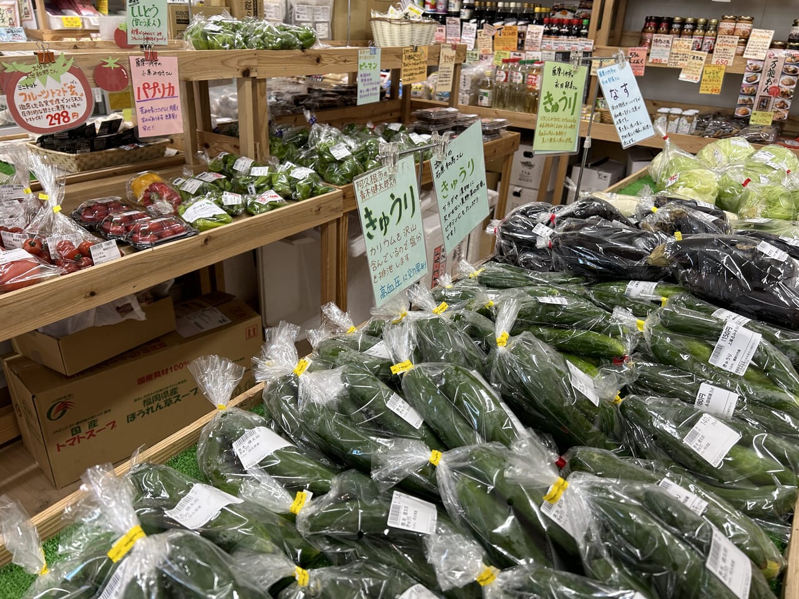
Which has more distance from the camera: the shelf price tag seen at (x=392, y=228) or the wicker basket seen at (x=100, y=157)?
The wicker basket
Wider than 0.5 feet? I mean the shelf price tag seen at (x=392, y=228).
No
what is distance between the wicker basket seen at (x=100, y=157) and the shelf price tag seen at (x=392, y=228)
2.7 feet
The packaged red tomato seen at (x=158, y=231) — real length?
0.4 feet
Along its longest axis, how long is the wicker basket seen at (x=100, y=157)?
0.9 feet
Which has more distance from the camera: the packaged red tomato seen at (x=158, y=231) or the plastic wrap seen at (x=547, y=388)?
The packaged red tomato
